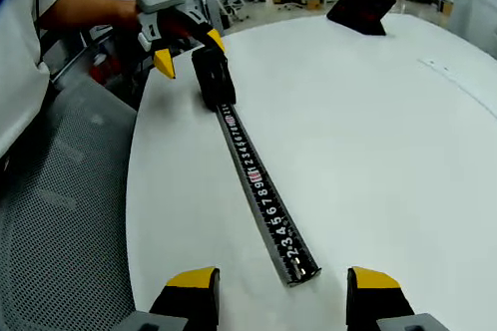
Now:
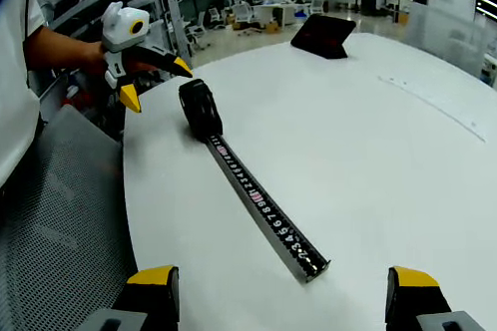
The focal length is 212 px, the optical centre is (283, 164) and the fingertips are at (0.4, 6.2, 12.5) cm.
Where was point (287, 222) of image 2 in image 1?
[283, 211]
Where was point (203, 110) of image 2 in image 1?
[212, 76]
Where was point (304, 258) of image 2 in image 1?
[293, 258]
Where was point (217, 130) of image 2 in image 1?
[229, 98]
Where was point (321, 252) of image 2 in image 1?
[313, 254]
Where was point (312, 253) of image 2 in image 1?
[303, 254]
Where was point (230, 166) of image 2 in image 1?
[234, 139]
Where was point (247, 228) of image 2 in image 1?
[239, 209]
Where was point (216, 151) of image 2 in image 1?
[223, 120]
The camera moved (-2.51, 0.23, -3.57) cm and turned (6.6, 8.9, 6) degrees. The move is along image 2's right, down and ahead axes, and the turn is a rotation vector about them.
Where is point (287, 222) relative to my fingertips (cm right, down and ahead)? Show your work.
Same point in image 1: (283, 211)
Lens distortion: small
With the camera's turn undone = (283, 211) rotated by (-6.6, -8.9, -6) degrees = (256, 240)
Disparity in x = 256 − 287 = -31 px
Pixels from centre = 256 − 283 = -27 px
Depth = (focal length × move right − pixels from centre × move ahead) ÷ disparity = (212 × (-2.51) − (-27) × (-3.57)) ÷ (-31) = (-532.12 − 96.39) ÷ (-31) = -628.51 ÷ (-31) = 20.3 cm
Right of the camera ≈ 0.5 cm
Down from the camera ≈ 5.8 cm
Offset = (right, down, depth) − fingertips = (0.5, 5.8, 20.3) − (0.4, 6.2, 12.5) = (0.1, -0.4, 7.8) cm
Between the fingers? no
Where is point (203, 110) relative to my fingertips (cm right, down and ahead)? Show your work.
Same point in image 1: (212, 76)
Lens distortion: large, but it mostly cancels out here
With the camera's turn undone = (212, 76) rotated by (-6.6, -8.9, -6) degrees = (169, 108)
Disparity in x = 169 − 203 = -34 px
Pixels from centre = 169 − 283 = -114 px
Depth = (focal length × move right − pixels from centre × move ahead) ÷ disparity = (212 × (-2.51) − (-114) × (-3.57)) ÷ (-34) = (-532.12 − 406.98) ÷ (-34) = -939.1 ÷ (-34) = 27.6 cm
Right of the camera ≈ -11.3 cm
Down from the camera ≈ -7.6 cm
Offset = (right, down, depth) − fingertips = (-11.3, -7.6, 27.6) − (0.4, 6.2, 12.5) = (-11.7, -13.8, 15.1) cm
Between the fingers? no
